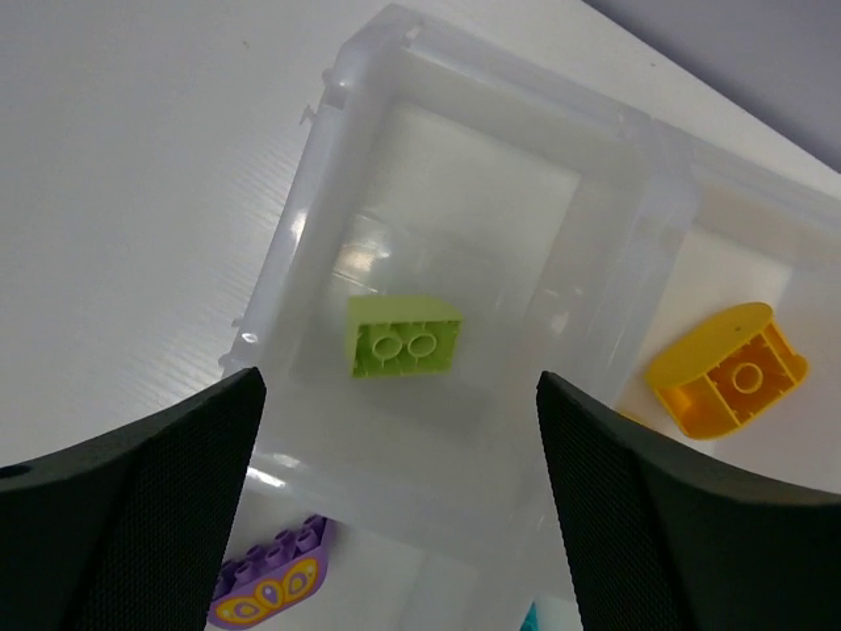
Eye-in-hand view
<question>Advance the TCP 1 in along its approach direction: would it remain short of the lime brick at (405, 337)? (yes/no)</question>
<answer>yes</answer>
